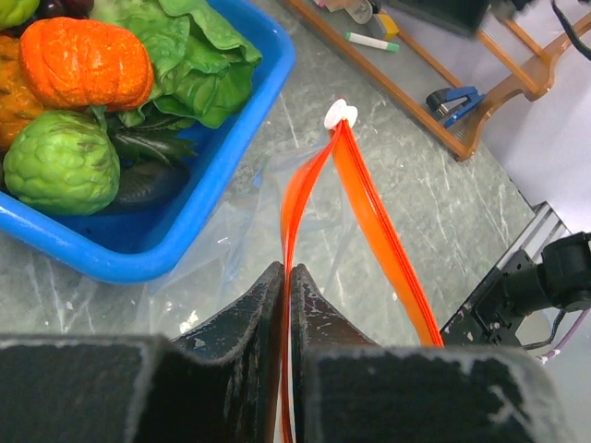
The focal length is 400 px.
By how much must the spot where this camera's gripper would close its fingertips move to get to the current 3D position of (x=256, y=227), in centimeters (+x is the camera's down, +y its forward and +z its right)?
(-1.2, 29.5, -4.0)

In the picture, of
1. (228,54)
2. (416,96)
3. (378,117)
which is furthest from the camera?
(416,96)

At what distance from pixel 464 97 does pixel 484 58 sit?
9.7 centimetres

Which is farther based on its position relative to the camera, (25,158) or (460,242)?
(460,242)

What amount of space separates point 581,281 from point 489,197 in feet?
0.817

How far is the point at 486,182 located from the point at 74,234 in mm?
678

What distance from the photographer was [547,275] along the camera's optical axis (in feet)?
1.726

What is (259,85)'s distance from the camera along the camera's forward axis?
0.386m

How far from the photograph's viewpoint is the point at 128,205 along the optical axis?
0.338 metres

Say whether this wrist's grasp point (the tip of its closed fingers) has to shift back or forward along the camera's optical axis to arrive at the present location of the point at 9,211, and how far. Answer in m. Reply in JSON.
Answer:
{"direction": "forward", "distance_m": 0.072}

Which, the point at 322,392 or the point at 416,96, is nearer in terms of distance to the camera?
the point at 322,392

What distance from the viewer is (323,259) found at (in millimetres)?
470

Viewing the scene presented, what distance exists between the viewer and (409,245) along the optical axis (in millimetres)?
549

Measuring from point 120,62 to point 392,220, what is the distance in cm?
40.0

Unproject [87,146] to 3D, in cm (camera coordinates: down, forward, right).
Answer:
(-4.9, 26.2, -13.6)

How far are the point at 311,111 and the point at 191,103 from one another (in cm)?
26.1

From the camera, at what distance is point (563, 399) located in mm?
565

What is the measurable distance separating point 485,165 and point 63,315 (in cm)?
70.3

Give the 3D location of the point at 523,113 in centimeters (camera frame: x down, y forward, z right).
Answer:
(-20.5, 74.7, 43.5)

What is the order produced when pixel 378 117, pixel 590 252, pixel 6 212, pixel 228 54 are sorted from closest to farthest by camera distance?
pixel 6 212, pixel 228 54, pixel 590 252, pixel 378 117

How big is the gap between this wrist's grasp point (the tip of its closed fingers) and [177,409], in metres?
0.111

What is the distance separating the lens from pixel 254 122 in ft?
1.107

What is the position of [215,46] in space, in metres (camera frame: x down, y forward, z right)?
(-0.143, 0.326, -0.065)

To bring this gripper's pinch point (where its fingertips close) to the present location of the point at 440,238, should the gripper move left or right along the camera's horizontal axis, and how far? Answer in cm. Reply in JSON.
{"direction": "right", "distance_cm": 21.9}

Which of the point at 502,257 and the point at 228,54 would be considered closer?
the point at 228,54

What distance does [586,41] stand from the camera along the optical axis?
636 millimetres

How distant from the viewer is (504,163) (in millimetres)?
812
